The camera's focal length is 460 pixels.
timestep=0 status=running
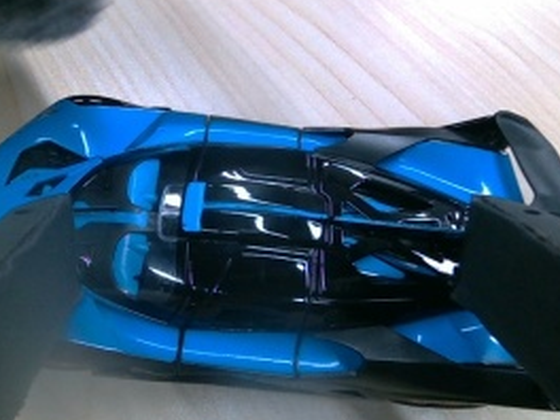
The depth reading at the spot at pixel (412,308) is 100 mm.
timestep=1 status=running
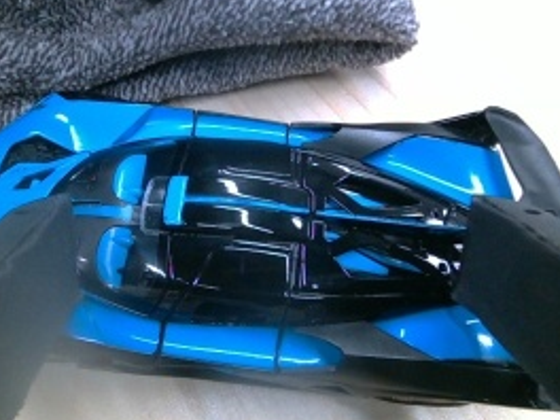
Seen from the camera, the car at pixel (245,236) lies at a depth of 94 mm.
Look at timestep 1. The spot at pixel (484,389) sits 93 mm from the camera.
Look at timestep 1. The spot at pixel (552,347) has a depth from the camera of 71 mm.
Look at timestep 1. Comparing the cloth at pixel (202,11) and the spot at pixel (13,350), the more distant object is the cloth at pixel (202,11).
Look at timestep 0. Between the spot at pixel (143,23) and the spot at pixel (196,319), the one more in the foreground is the spot at pixel (196,319).
